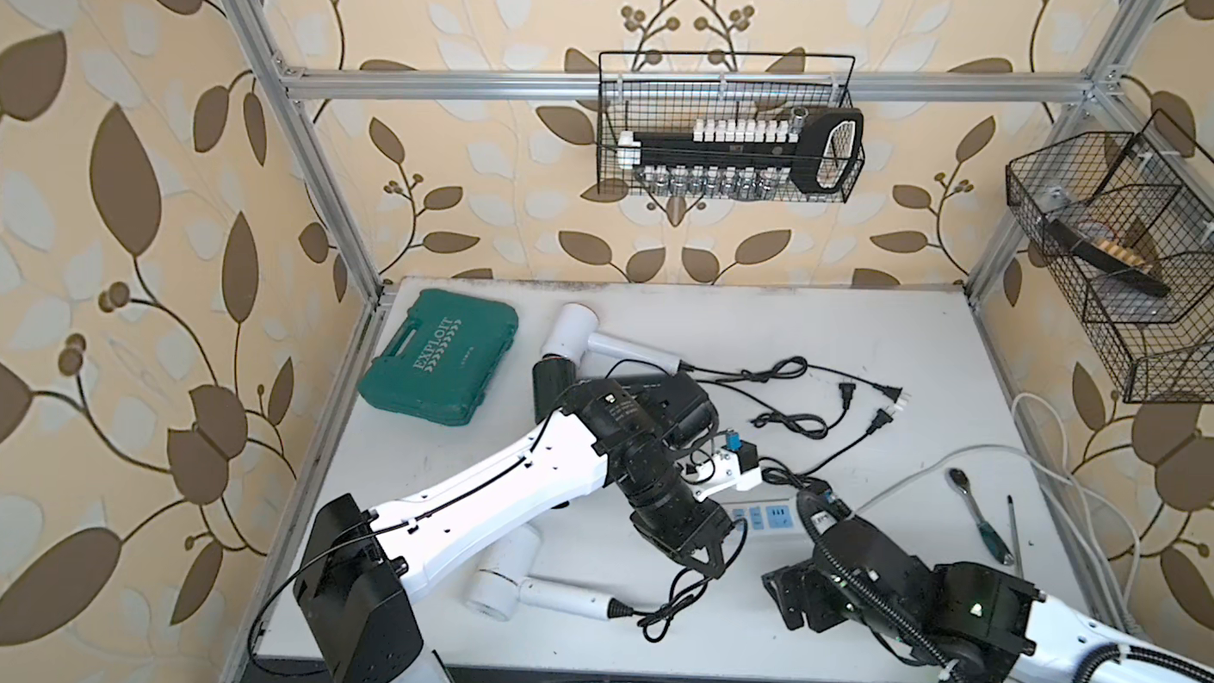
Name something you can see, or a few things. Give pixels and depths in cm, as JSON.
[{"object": "black brush in basket", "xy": [1124, 265], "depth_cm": 75.3}, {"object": "green plastic tool case", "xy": [439, 364], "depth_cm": 105.4}, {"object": "black white socket set", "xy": [814, 149], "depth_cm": 84.8}]
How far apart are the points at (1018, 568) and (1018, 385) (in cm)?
39.6
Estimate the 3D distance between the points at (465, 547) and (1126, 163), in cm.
95.1
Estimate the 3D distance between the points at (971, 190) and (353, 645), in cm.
112.3
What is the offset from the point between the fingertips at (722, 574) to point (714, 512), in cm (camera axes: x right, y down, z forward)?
-1.8, -8.6, -6.9
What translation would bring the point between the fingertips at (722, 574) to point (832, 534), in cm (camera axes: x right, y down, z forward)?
9.2, -6.9, -8.7
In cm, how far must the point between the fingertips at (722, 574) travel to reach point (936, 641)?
22.3
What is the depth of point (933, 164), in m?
1.056
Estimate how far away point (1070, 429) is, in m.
1.005
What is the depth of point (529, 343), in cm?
115.1
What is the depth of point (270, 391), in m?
0.957
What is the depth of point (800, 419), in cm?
102.7
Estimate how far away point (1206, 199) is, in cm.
74.7
